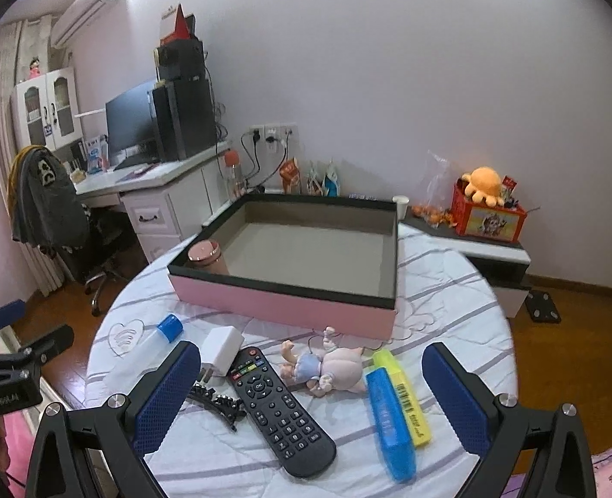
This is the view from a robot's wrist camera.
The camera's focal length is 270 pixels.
### From the surface at column 394, row 264, how far is the surface at column 364, row 130?
1. 974mm 2. 242mm 3. 612mm 4. 385mm
1. 974mm

### If I drew a straight line from the surface at column 509, row 127 to the surface at column 156, row 434, how long would it be?
1. 734mm 2. 1418mm
2. 1418mm

### Please tell me whether the surface at column 509, row 127 or the surface at column 422, row 261 is farther from the camera.
1. the surface at column 509, row 127 2. the surface at column 422, row 261
1. the surface at column 509, row 127

### What's the distance to the surface at column 394, row 264 from the camera position?
1. 1310mm 2. 317mm 3. 156mm 4. 644mm
2. 317mm

### How far is the surface at column 437, row 207 from me, looking through this camera?
1. 1116mm 2. 629mm 3. 355mm
1. 1116mm

